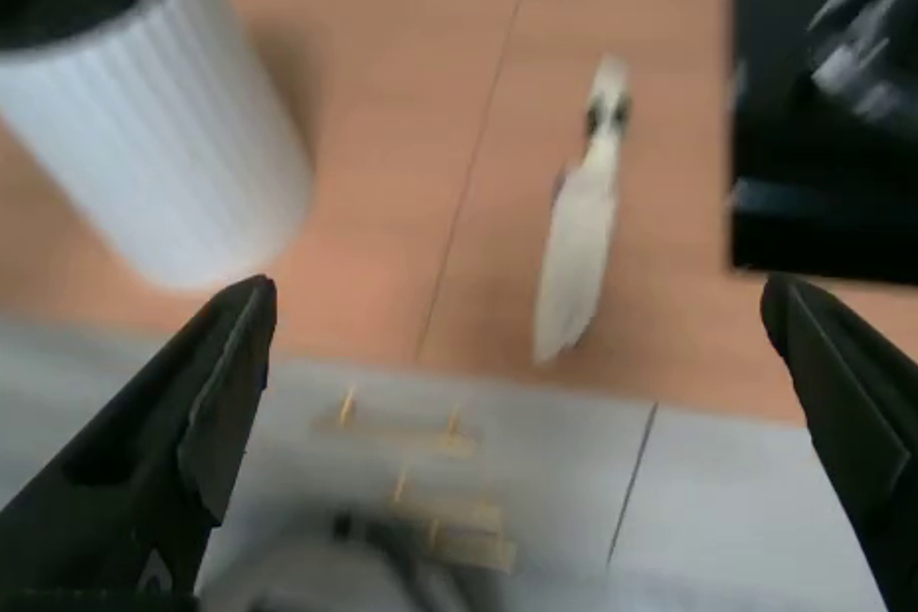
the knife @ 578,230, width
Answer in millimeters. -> 42 mm
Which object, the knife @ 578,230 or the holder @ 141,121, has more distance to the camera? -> The knife
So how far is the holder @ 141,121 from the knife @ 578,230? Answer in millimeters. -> 274 mm
